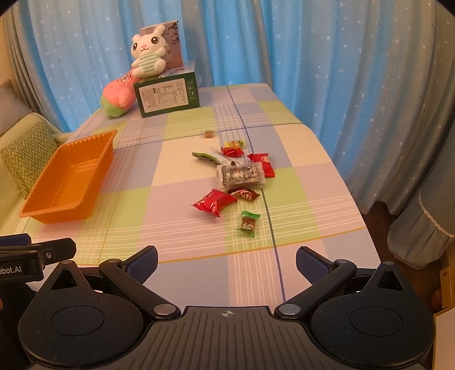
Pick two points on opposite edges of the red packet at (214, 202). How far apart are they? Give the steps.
Real size ≈ 3.6 cm
Opposite edges: (207, 194), (221, 210)
Size in pixels = √((221 − 207)² + (210 − 194)²) = 21 px
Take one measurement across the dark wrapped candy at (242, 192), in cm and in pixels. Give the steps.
Real size ≈ 5.3 cm
Opposite edges: (229, 190), (258, 196)
Size in pixels = √((258 − 229)² + (196 − 190)²) = 30 px
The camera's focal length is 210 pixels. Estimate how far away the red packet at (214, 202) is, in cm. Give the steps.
Depth = focal length × real size ÷ size in pixels = 210 × 3.6 ÷ 21 = 36.0 cm
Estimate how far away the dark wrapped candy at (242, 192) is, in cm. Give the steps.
Depth = focal length × real size ÷ size in pixels = 210 × 5.3 ÷ 30 = 37.1 cm
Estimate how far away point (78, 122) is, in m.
1.206
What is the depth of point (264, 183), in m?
0.383
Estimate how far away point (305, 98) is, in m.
0.887
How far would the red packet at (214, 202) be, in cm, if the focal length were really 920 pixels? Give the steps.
Depth = focal length × real size ÷ size in pixels = 920 × 3.6 ÷ 21 = 157.7 cm
